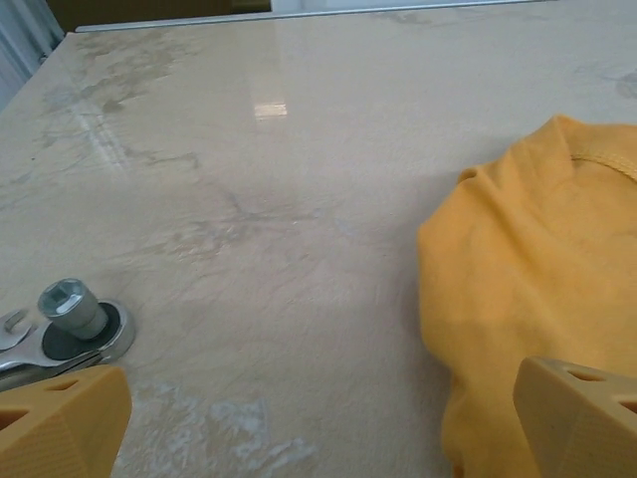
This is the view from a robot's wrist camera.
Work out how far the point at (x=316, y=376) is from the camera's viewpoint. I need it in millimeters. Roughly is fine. 156
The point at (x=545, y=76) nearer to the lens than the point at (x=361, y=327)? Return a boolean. False
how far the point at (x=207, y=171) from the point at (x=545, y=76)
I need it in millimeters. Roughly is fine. 245
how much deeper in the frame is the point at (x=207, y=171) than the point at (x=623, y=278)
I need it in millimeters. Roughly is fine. 92
